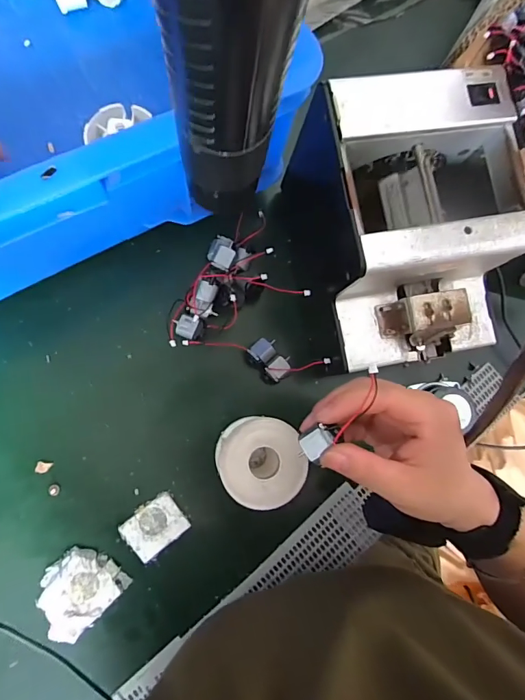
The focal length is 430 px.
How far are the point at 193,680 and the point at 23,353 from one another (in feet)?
0.872

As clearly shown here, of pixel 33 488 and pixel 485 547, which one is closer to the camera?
pixel 485 547

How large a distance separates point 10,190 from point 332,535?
341 mm

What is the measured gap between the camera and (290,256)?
0.393 m

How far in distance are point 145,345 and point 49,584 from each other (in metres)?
0.199

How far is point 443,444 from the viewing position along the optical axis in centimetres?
22.7

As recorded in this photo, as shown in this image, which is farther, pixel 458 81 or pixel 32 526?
pixel 32 526

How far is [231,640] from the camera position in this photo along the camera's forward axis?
26.2 centimetres

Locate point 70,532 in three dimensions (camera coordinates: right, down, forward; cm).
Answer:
(-15.3, 14.6, 34.1)

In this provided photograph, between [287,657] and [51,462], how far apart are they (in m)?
0.229

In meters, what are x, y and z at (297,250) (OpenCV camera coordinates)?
(0.031, -0.090, 0.387)

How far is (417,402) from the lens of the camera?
22.9 cm

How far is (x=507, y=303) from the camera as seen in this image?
0.386 m

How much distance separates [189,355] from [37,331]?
0.126m

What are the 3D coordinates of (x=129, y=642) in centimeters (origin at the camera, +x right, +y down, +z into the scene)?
(-10.5, 23.0, 33.6)

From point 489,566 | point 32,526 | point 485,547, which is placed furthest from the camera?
point 32,526

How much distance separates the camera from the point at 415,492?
0.778 feet

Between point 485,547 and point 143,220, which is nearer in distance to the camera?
point 485,547

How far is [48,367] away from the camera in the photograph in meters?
0.353

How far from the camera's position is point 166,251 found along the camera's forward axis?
1.243ft

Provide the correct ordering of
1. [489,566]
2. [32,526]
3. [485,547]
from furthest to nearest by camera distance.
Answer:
[32,526], [489,566], [485,547]

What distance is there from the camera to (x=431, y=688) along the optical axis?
0.207 m

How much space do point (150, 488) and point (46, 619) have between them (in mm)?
120
